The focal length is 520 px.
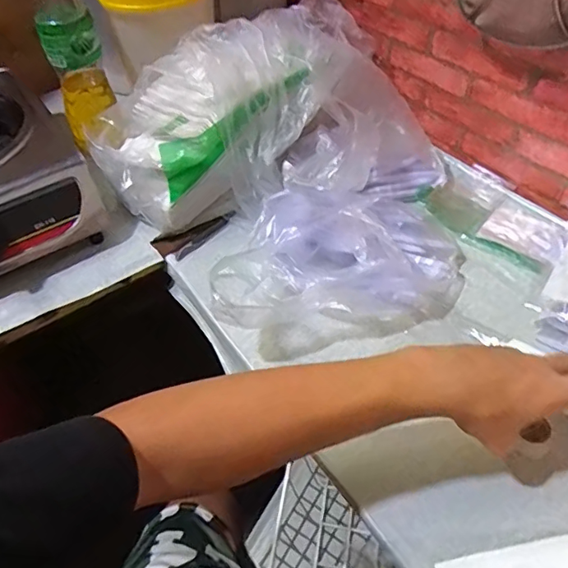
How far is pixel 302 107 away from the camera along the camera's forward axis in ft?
2.137

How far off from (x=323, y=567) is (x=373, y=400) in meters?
0.436

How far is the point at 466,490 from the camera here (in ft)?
1.511

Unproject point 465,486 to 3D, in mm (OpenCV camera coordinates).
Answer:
(154, 172, 462)

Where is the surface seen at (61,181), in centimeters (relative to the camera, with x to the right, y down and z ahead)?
(-26.8, -12.4, 60.0)

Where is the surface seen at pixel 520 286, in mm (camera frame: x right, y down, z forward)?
(263, 2, 602)

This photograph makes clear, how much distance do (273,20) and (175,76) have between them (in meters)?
0.160

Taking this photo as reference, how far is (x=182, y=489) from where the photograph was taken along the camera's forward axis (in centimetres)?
35.3

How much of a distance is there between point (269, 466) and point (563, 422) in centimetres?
28.5

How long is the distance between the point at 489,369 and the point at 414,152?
400mm

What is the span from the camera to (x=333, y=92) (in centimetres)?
65.2

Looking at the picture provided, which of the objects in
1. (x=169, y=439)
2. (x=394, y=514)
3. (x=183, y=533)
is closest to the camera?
(x=169, y=439)

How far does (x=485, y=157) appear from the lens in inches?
28.46

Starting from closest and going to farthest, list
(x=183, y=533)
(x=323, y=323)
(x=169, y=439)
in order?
(x=169, y=439) → (x=323, y=323) → (x=183, y=533)

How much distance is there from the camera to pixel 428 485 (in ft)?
1.510

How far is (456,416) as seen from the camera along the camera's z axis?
1.307 feet

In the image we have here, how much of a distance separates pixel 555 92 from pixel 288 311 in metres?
0.399

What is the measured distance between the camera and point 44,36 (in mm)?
651

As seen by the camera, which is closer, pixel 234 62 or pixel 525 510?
pixel 525 510

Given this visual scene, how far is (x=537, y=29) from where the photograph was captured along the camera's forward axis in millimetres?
570

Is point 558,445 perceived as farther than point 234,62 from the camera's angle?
No

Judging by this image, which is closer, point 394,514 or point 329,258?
point 394,514

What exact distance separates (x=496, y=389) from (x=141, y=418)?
0.256m
